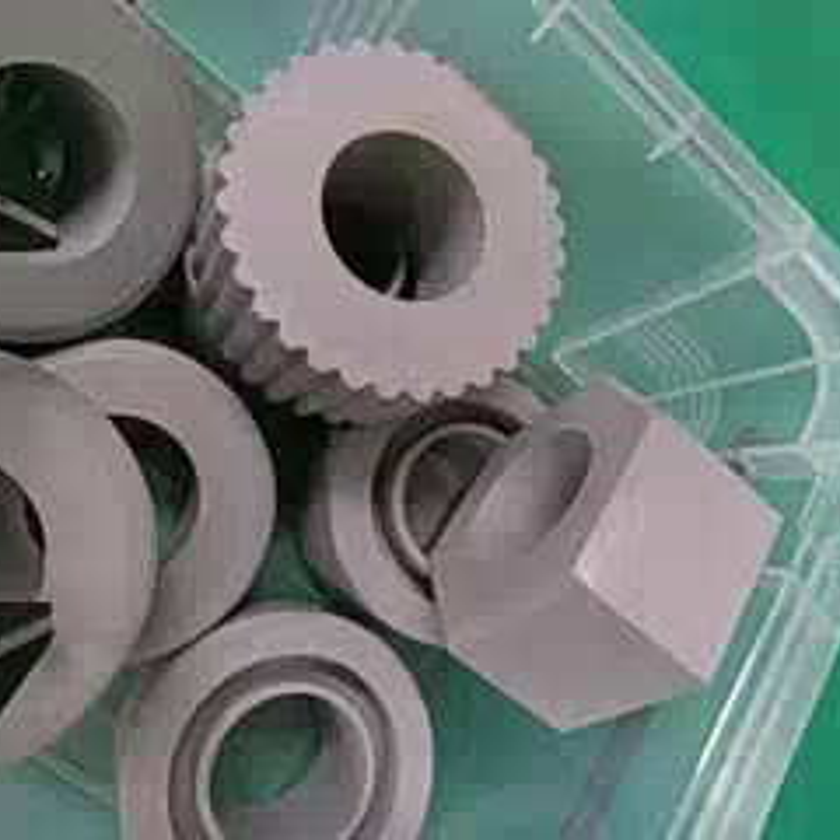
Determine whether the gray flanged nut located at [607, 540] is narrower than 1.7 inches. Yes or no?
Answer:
No
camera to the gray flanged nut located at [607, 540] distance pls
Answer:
Roughly 7.1 inches from the viewpoint.
